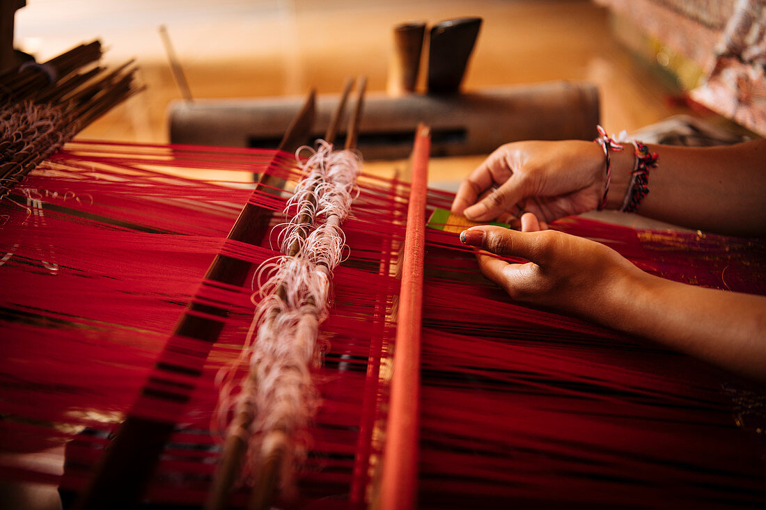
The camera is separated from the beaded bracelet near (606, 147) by thirty-nine centimetres.
